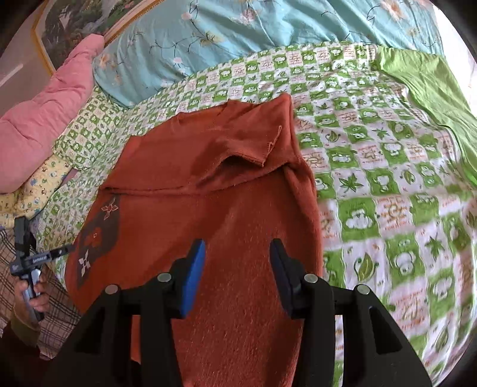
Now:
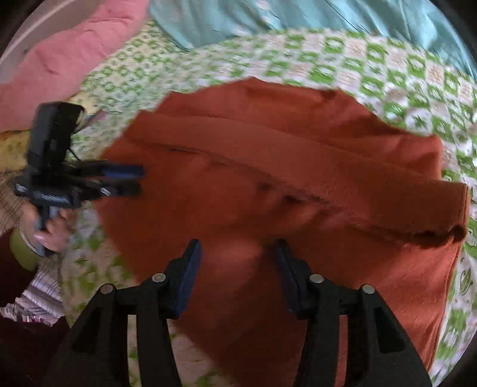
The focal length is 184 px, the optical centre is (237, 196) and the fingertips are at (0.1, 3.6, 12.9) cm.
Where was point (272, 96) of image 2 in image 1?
[194, 119]
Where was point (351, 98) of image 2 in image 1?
[238, 101]
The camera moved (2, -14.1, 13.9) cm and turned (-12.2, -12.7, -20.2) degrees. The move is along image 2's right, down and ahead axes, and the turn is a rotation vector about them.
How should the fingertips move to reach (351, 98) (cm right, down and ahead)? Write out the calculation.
Match in image 1: (238, 101)
Lens distortion: too large to triangulate
Estimated depth ≈ 17.6 cm
Right of the camera ≈ 14.7 cm
Down from the camera ≈ -12.5 cm
Offset = (right, down, depth) - fingertips = (14.7, -12.5, 17.6) - (0.1, 3.6, 12.9) = (14.6, -16.1, 4.7) cm
Between the fingers? no
